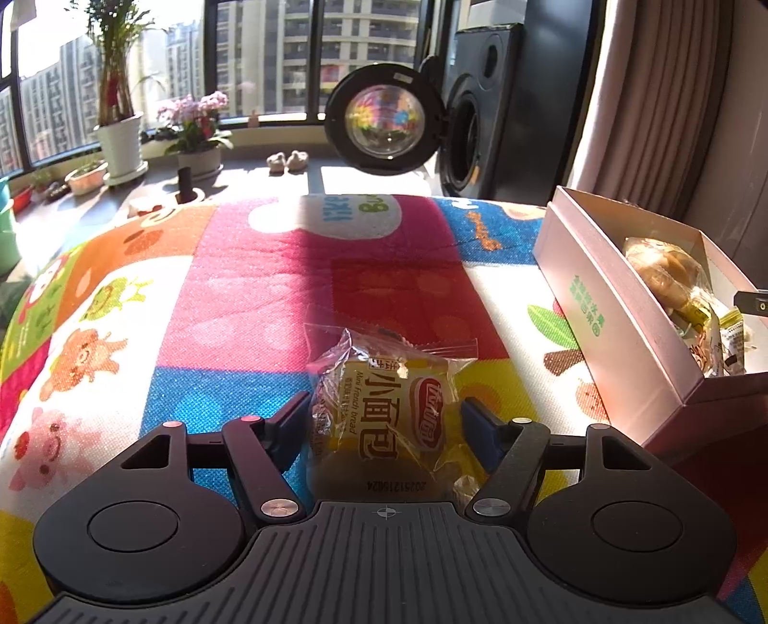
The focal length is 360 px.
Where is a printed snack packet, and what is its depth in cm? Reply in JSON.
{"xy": [385, 430], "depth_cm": 11.4}
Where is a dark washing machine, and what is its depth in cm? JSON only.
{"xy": [499, 126], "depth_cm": 85.6}
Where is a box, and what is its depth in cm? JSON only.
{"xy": [657, 395], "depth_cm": 13.7}
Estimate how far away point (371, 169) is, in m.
1.421
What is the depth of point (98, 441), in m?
0.121
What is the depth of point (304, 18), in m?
1.532
